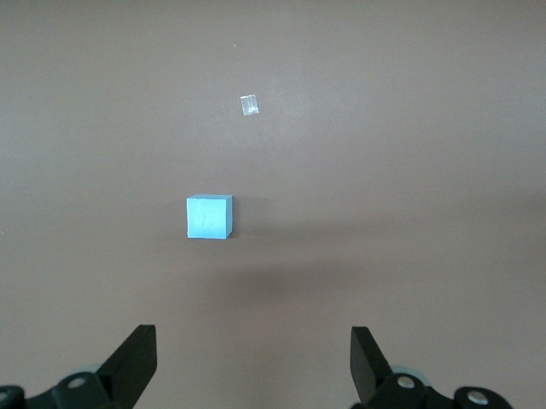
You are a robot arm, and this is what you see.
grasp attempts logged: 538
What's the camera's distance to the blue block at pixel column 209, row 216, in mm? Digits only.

496

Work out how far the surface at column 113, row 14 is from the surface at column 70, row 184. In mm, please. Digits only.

280

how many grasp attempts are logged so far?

538 grasp attempts are logged.

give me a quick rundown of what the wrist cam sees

A light blue block sits on a plain greyish-brown surface, with a small shiny, clear or silvery piece farther back. Two black gripper fingers come in from the bottom corners, with open space between them.

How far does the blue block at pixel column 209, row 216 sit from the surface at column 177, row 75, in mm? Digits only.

231

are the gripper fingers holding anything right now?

No, they're empty.

